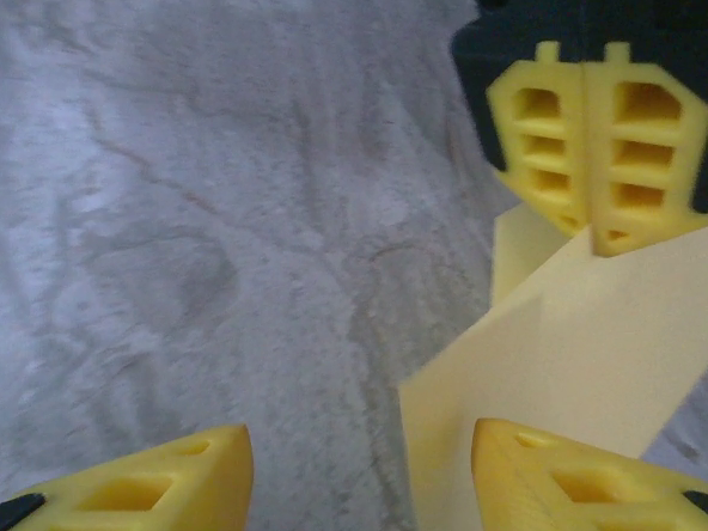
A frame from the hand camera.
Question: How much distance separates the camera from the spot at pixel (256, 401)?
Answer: Roughly 12.1 cm.

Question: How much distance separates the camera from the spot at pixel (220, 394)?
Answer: Roughly 11.9 cm.

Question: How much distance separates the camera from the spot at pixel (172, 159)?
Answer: Roughly 13.4 cm.

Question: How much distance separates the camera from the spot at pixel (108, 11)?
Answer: Roughly 14.1 cm.

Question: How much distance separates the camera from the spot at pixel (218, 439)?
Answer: Roughly 8.3 cm.

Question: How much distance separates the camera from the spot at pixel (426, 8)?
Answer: Roughly 19.2 cm.

